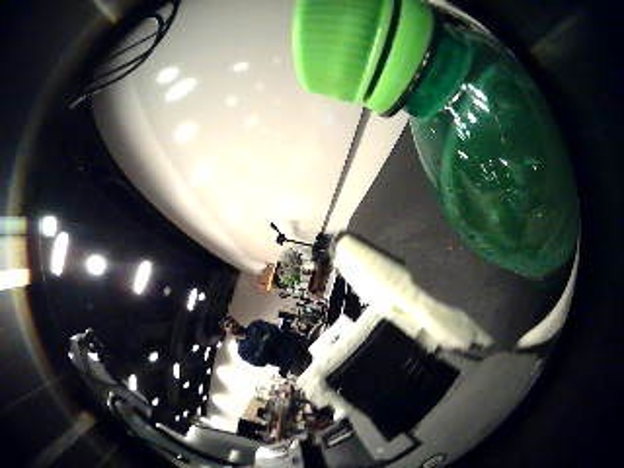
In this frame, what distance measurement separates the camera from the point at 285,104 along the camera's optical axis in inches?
18.12

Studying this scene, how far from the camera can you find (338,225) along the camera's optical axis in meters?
1.125

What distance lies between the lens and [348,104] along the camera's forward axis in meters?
0.414

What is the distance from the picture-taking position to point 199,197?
1346 millimetres

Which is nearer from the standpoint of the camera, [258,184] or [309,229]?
[258,184]

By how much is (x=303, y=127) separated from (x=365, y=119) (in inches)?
9.83

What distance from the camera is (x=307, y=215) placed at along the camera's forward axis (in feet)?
3.694

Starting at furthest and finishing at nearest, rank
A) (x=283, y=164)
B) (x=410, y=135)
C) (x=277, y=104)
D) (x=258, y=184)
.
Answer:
1. (x=258, y=184)
2. (x=283, y=164)
3. (x=277, y=104)
4. (x=410, y=135)

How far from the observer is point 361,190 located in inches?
29.96

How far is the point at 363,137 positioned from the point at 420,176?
32.6 centimetres

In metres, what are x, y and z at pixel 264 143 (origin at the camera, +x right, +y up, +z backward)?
(-0.236, 0.428, -0.651)

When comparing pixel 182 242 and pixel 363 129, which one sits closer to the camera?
pixel 363 129

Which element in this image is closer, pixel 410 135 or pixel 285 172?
pixel 410 135

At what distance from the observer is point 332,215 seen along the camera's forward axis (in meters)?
1.042

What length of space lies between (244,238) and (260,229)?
65.8cm

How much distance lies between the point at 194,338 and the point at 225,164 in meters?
6.389

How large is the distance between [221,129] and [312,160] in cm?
51.8

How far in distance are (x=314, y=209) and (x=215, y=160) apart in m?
0.759

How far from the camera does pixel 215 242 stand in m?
2.993

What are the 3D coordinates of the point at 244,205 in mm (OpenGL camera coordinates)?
(-595, 218, -1241)

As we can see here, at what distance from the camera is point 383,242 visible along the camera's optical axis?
0.430 m

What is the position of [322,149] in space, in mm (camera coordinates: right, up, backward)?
(46, 361, -613)

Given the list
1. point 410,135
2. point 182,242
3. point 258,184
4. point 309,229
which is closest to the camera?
point 410,135
